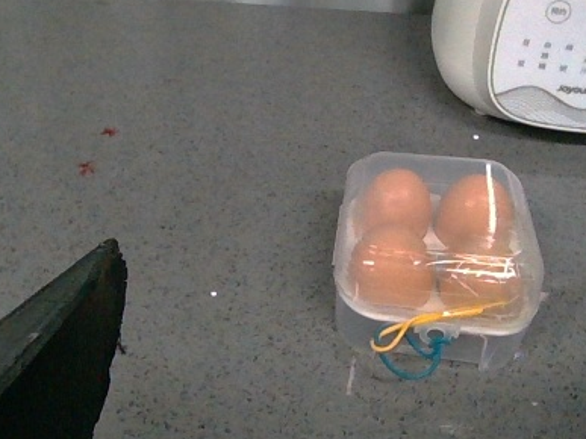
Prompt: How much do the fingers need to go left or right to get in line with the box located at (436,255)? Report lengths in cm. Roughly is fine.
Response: Should be 5 cm to the right.

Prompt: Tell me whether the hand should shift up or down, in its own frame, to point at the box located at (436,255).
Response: The gripper should go down.

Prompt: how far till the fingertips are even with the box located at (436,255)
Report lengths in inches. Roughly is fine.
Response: 6 in more.

